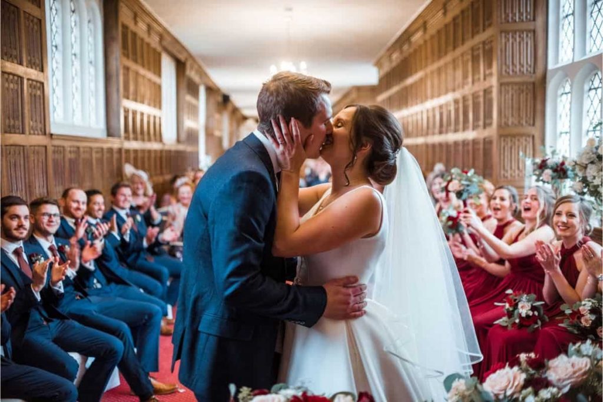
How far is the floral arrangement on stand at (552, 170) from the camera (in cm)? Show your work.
Edges: (532, 160), (567, 187)
Physical span ≈ 29.1 cm
Span in pixels = sqrt((567 - 532)^2 + (187 - 160)^2) = 44 px
Focal length ≈ 670 px
Depth = focal length * physical span / span in pixels = 670 * 29.1 / 44 = 443.1 cm
